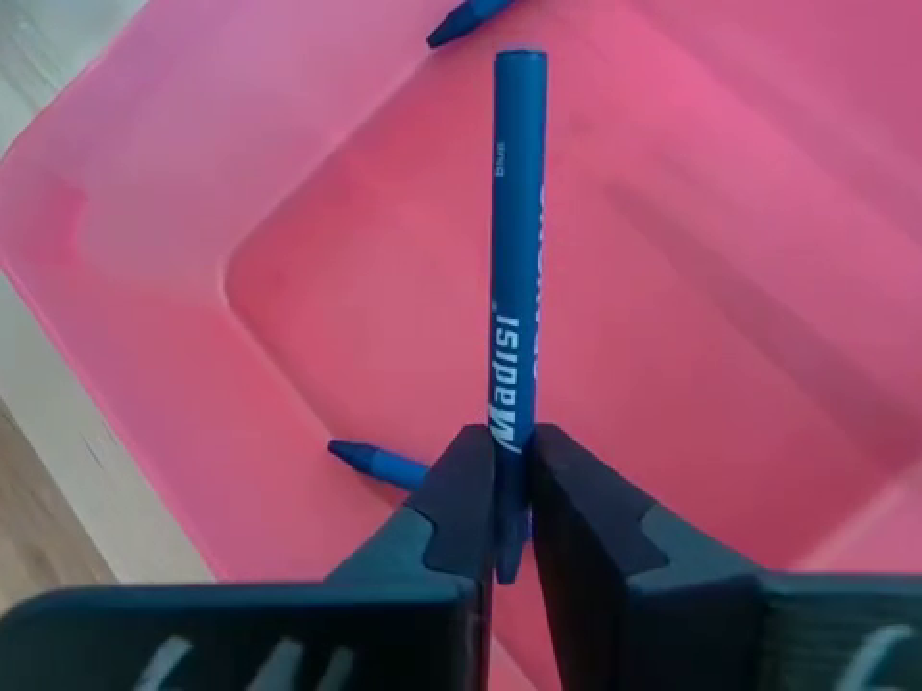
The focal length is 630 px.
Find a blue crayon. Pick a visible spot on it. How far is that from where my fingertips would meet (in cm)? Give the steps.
Where the fingertips would meet: at (516, 453), depth: about 10.9 cm
Blue crayon: at (519, 98), depth: about 8.5 cm
Forward = object depth - fingertip depth = 8.5 - 10.9 = -2.4 cm
Right of the fingertips: about -0.2 cm
Down from the fingertips: about -5.2 cm
Straight-line distance = sqrt(forward^2 + right^2 + down^2) = sqrt((-2.4)^2 + (-0.2)^2 + (-5.2)^2) = 5.7 cm
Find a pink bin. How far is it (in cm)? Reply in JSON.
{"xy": [801, 229], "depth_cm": 16.4}
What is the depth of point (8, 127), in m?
0.232
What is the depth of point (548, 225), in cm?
18.0
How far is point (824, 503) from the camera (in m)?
0.153
